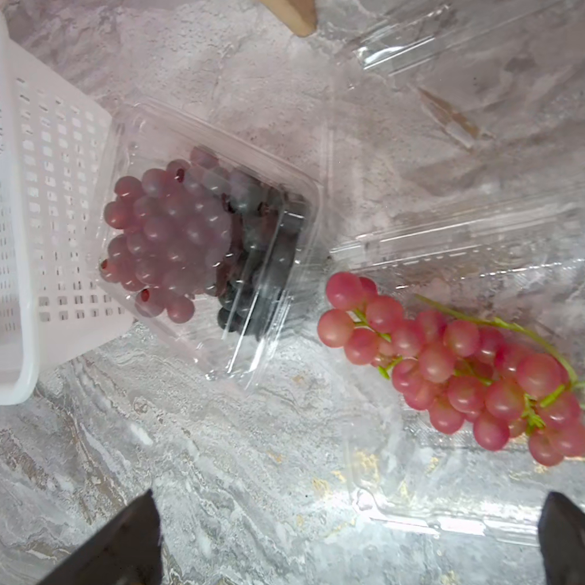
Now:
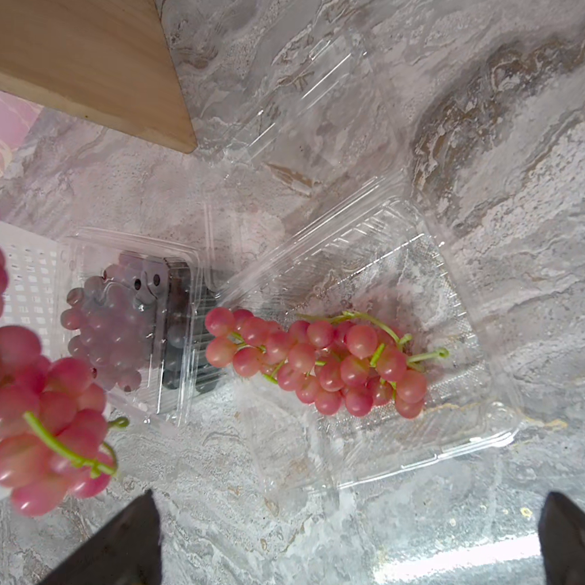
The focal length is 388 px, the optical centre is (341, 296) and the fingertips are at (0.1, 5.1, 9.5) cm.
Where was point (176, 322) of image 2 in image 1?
[267, 265]
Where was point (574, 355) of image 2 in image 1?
out of view
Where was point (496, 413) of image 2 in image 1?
out of view
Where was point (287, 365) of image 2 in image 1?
[409, 363]
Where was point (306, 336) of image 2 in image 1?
[444, 336]
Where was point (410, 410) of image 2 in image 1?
[550, 458]
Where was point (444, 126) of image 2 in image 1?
out of view
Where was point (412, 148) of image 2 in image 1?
out of view
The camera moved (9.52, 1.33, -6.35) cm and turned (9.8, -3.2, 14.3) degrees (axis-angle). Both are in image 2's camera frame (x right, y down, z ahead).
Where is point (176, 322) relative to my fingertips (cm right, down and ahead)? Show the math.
In image 1: (267, 265)
Lens distortion: small
Corrected for the turn = (267, 265) rotated by (-9.8, 3.2, -14.3) degrees = (292, 347)
Shift in x = 292 - 176 = 116 px
Pixels from centre = 292 - 341 = -49 px
Depth = (focal length · move right - pixels from centre · move ahead) / shift = (388 · 9.52 - (-49) · (-6.35)) / 116 = (3693.76 - 311.15) / 116 = 3382.61 / 116 = 29.2 cm
Right of the camera = (x - centre x) · depth / focal length = (176 - 341) · 29.2 / 388 = -12.4 cm
Down from the camera = (y - centre y) · depth / focal length = (322 - 296) · 29.2 / 388 = 2.0 cm
Offset = (right, down, depth) - fingertips = (-12.4, 2.0, 29.2) - (0.1, 5.1, 9.5) = (-12.5, -3.1, 19.7) cm
Between the fingers? no
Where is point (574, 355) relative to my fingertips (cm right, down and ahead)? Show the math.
In image 1: out of view, so can't triangulate
Depth ≈ 21.3 cm
Right of the camera ≈ 12.8 cm
Down from the camera ≈ 3.0 cm
Offset = (right, down, depth) - fingertips = (12.8, 3.0, 21.3) - (0.1, 5.1, 9.5) = (12.7, -2.1, 11.8) cm
Between the fingers? no
